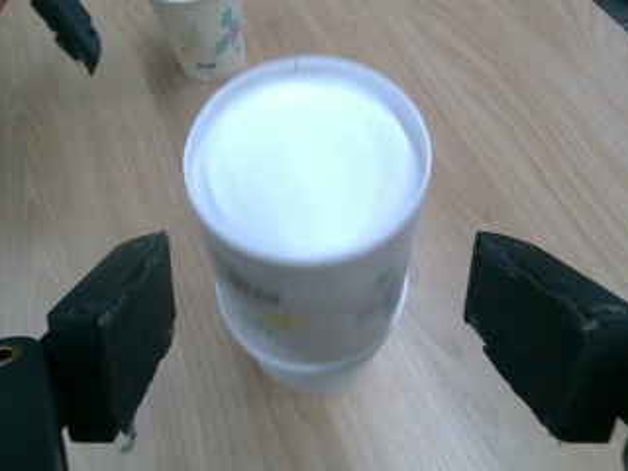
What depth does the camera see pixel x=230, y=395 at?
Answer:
Around 0.239 metres.
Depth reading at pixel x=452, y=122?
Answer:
Around 0.316 metres.
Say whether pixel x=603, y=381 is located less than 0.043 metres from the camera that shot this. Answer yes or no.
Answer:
No.
